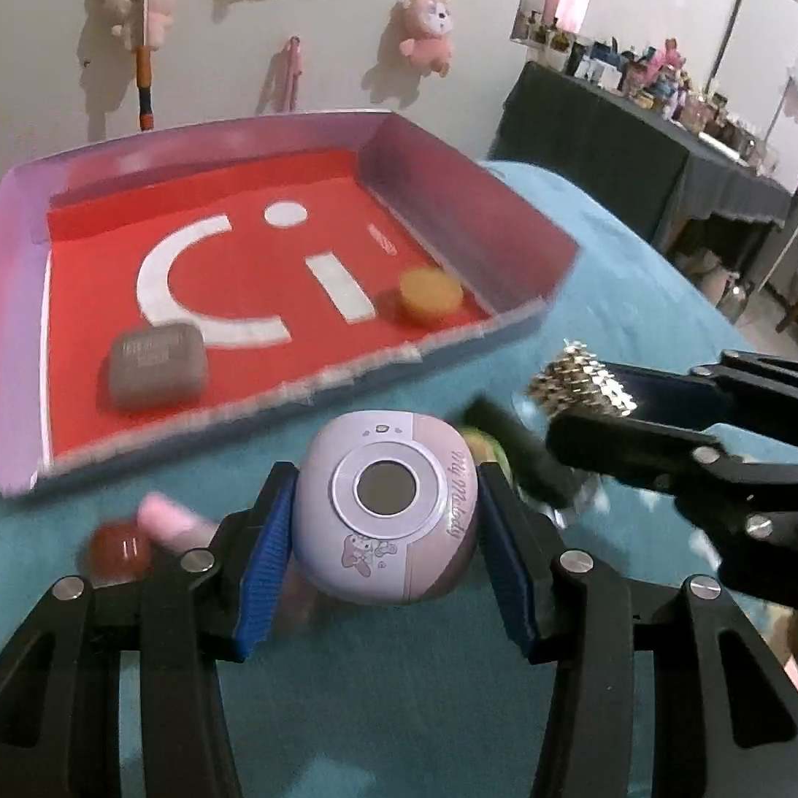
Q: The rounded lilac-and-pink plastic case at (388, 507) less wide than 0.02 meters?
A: no
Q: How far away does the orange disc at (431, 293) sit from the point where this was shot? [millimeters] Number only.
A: 257
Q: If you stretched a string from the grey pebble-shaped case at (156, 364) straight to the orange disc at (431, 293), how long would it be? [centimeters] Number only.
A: 15.4
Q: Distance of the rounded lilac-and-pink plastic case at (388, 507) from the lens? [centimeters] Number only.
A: 9.9
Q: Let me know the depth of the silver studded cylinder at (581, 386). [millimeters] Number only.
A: 129
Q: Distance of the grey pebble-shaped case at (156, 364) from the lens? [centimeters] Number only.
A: 18.4
